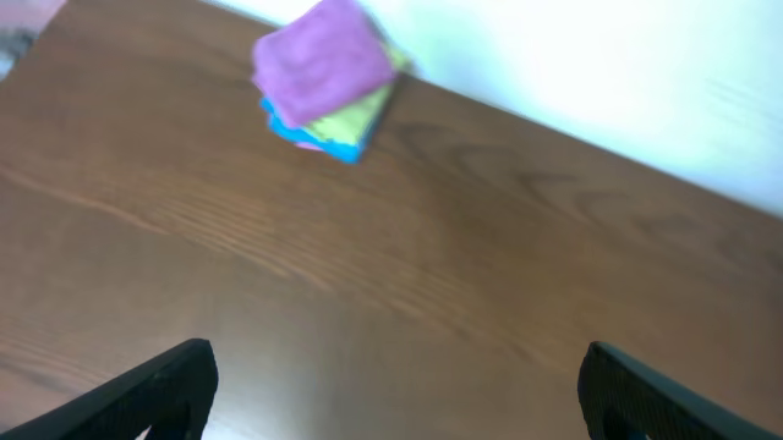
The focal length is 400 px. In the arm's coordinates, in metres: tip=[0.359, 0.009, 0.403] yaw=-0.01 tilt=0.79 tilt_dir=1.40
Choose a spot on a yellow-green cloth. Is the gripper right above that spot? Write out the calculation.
Yellow-green cloth: at (344, 126)
Where the gripper would land: (335, 354)
Gap right in the image ≈ -0.007 m (as if seen from straight overhead; perspective puts the point's pixel right of the landing spot)
Gap up in the image ≈ 0.277 m
Image right, in the arm's axes = (cos(yaw), sin(yaw)) = (cos(-0.01), sin(-0.01)) = (1.000, -0.010)
Image up, in the arm's axes = (-sin(yaw), cos(yaw)) = (0.010, 1.000)
Move = gap right × image right + gap up × image up = -0.007 × (1.000, -0.010) + 0.277 × (0.010, 1.000) = (-0.004, 0.277) m
Target = tip + move = (0.359, 0.009) + (-0.004, 0.277) = (0.355, 0.286) m
Distance to move = √((-0.004)² + 0.277²) = 0.277 m
Lined up (within 0.02 m)? 0.277 ≥ 0.02, so no
